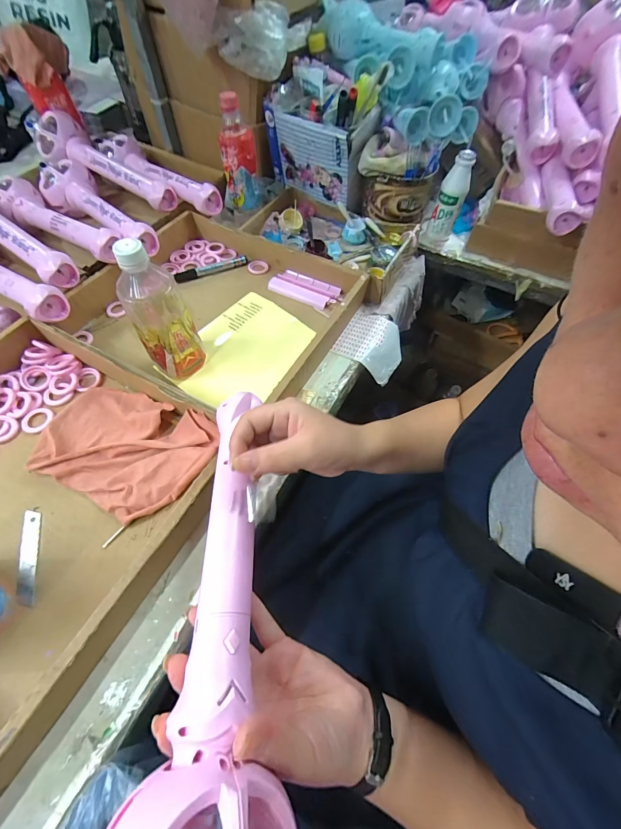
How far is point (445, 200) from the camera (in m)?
0.618
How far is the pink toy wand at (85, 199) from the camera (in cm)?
61.4
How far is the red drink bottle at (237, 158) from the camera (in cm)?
61.4
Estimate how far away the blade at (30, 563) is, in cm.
36.2
